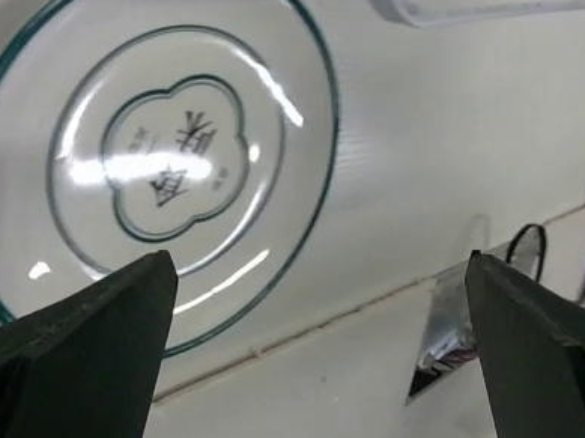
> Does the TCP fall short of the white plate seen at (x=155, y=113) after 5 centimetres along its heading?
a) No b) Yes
b) Yes
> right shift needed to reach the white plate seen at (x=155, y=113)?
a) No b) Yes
a) No
